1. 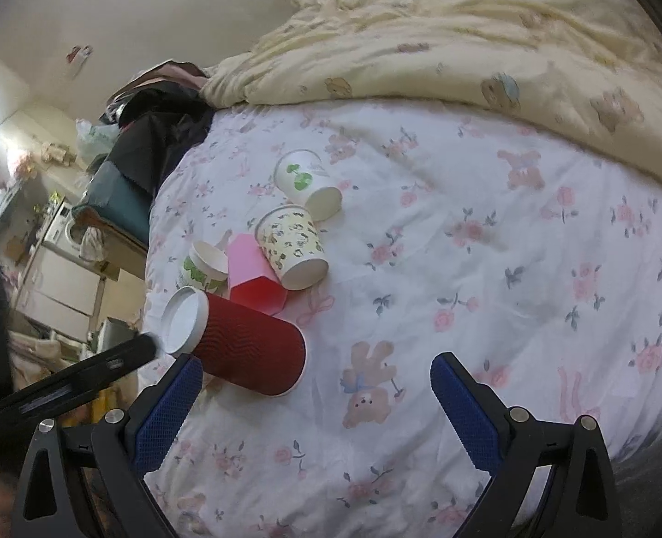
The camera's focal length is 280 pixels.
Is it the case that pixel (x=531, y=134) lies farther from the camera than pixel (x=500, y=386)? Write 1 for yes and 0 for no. 1
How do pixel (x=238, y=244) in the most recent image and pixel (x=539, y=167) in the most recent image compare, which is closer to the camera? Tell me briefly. It's pixel (x=539, y=167) in the most recent image.
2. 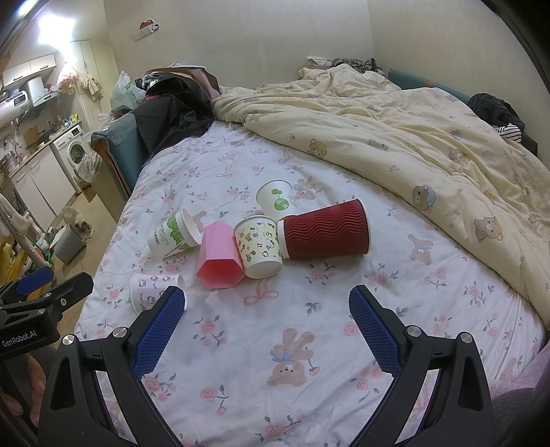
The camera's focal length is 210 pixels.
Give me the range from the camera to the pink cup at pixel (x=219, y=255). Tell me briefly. 274 mm from the camera.
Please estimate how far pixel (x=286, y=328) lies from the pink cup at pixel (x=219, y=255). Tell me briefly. approx 129 mm
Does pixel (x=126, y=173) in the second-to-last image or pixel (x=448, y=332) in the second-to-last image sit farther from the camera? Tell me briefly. Pixel (x=126, y=173) in the second-to-last image lies farther out.
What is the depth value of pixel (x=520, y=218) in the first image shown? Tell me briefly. Roughly 220 mm.
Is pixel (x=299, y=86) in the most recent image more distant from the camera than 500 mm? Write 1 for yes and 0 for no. 1
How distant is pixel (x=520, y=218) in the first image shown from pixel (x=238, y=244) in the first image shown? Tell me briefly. About 312 mm apart.
